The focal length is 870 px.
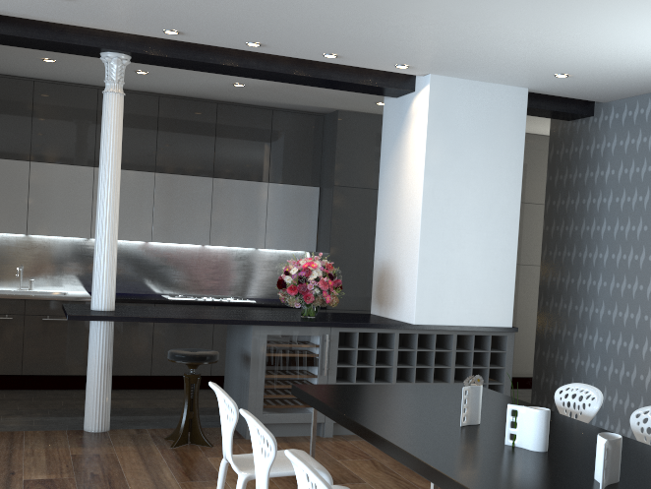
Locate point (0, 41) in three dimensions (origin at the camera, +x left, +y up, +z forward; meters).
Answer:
(2.40, 1.49, 6.67)

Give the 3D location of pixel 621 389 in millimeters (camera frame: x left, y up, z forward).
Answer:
(-2552, -1247, 7358)

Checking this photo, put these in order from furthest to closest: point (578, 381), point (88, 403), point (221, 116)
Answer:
point (221, 116) > point (578, 381) > point (88, 403)

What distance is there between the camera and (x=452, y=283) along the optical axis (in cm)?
727

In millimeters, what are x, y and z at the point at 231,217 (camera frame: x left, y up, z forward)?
(996, 279, 9388)

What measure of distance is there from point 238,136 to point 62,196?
1.89 metres

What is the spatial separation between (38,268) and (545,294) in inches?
203

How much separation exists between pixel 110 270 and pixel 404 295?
2.40 m

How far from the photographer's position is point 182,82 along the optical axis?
27.6 feet

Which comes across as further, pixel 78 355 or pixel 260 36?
pixel 78 355

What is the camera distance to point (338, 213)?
30.6ft

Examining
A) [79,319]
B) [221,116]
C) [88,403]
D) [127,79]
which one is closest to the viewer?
[79,319]

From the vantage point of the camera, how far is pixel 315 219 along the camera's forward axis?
31.8ft

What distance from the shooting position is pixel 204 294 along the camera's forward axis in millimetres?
9481

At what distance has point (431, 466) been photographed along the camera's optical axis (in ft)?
10.6

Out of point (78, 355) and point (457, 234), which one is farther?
point (78, 355)

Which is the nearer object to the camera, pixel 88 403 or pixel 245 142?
pixel 88 403

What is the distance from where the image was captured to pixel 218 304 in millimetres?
8914

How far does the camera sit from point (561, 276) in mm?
8335

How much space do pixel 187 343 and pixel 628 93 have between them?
190 inches

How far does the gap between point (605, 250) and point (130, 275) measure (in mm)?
4909

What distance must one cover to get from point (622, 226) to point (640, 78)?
138cm

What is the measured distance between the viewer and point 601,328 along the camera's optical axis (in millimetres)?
7678
